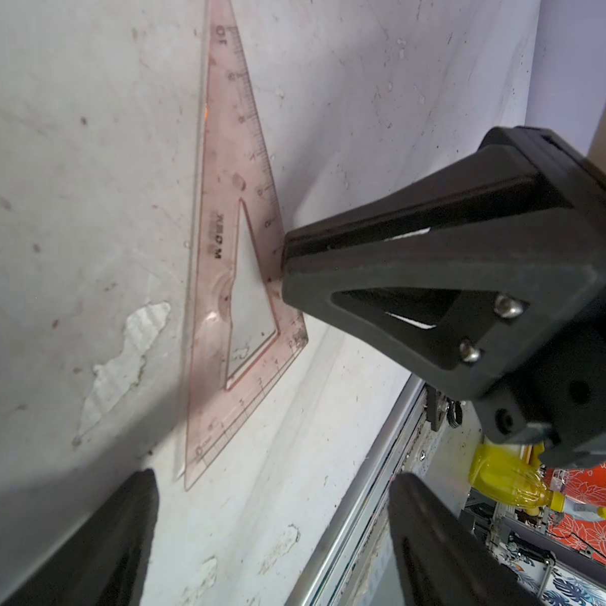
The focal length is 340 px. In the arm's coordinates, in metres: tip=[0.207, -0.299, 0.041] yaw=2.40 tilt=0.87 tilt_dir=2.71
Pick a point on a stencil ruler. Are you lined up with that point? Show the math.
Stencil ruler: at (249, 342)
Where the gripper would land, going straight down: (213, 445)
Offset right in the picture ≈ 0.017 m
Offset up in the picture ≈ 0.030 m
Picture right, in the arm's axes = (cos(yaw), sin(yaw)) = (cos(2.40), sin(2.40)) = (-0.737, 0.675)
Picture up, in the arm's axes = (-sin(yaw), cos(yaw)) = (-0.675, -0.737)
Move = offset right × picture right + offset up × picture up = 0.017 × (-0.737, 0.675) + 0.030 × (-0.675, -0.737) = (-0.033, -0.011) m
Target = tip + move = (0.207, -0.299) + (-0.033, -0.011) = (0.174, -0.310) m
Distance to move = √((-0.033)² + (-0.011)²) = 0.035 m
Lined up (within 0.02 m)? 0.035 ≥ 0.02, so no
